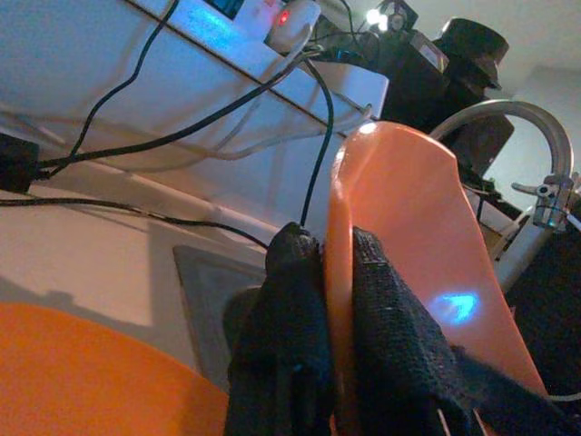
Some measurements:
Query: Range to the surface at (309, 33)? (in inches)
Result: 15.7 inches
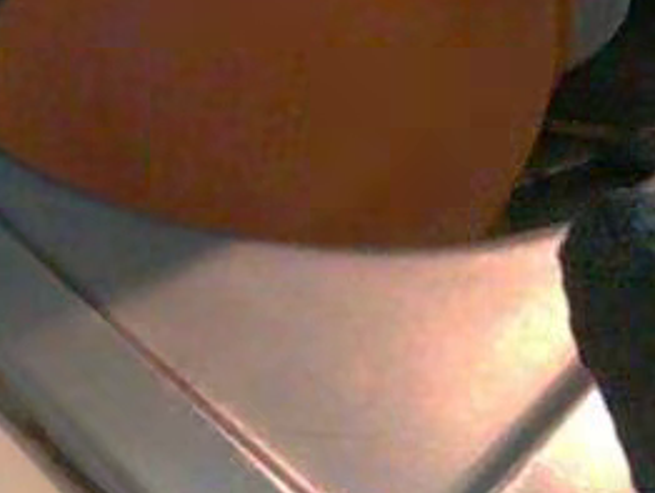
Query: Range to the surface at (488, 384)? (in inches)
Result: 7.0 inches
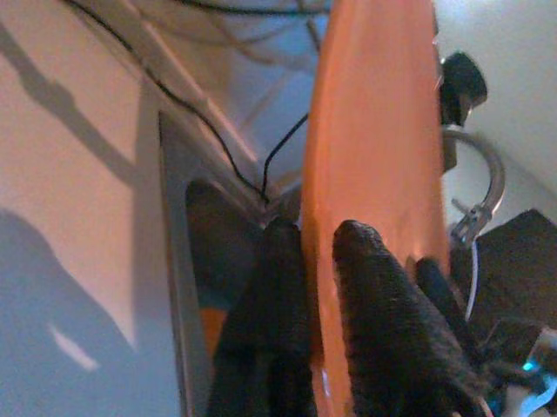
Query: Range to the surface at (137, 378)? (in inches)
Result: 6.9 inches
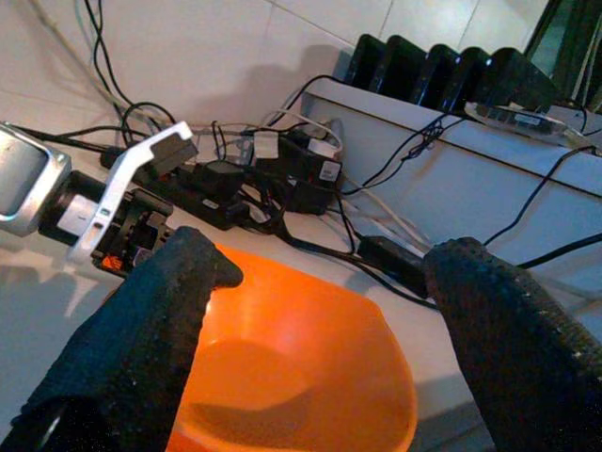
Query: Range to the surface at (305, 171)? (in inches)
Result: 25.5 inches
